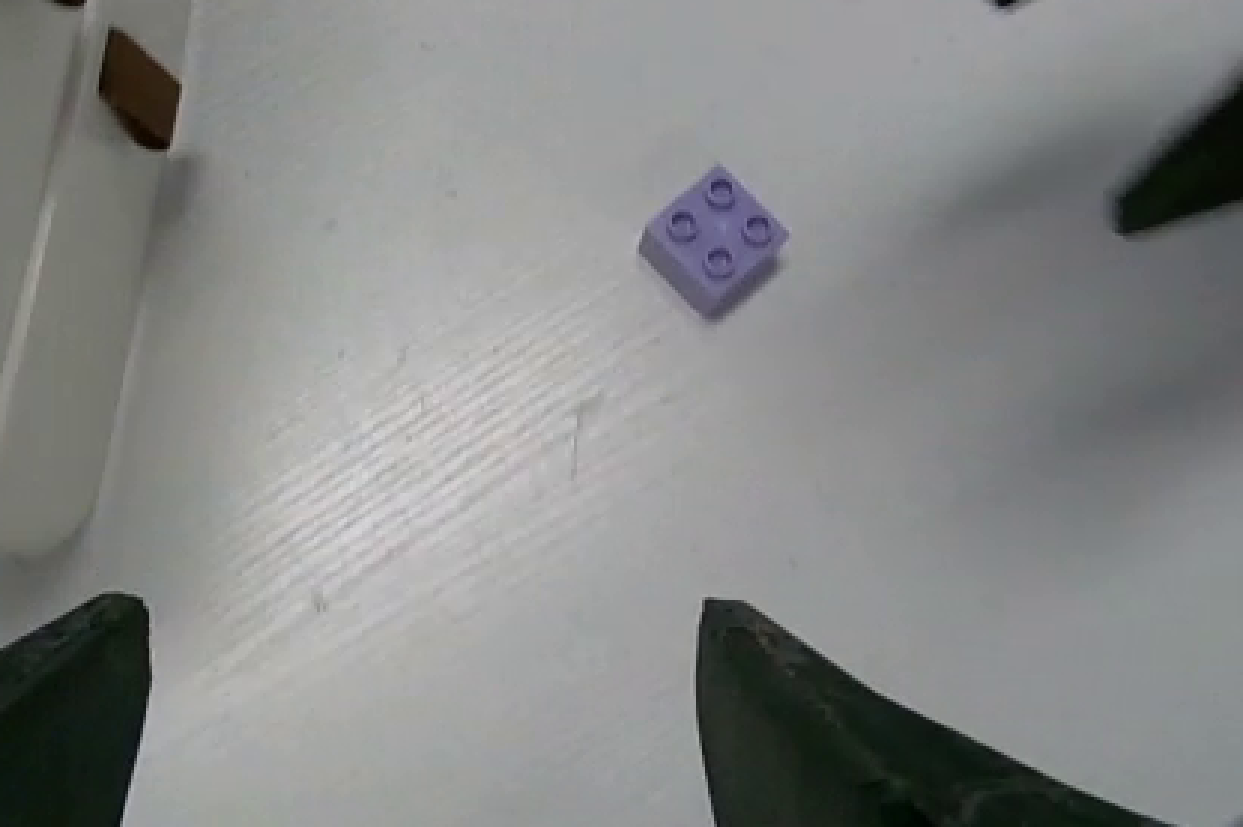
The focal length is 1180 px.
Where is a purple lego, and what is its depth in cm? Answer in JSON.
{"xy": [715, 243], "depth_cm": 35.7}
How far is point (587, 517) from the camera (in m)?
0.360
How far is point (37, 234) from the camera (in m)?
0.299
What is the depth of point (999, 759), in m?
0.091
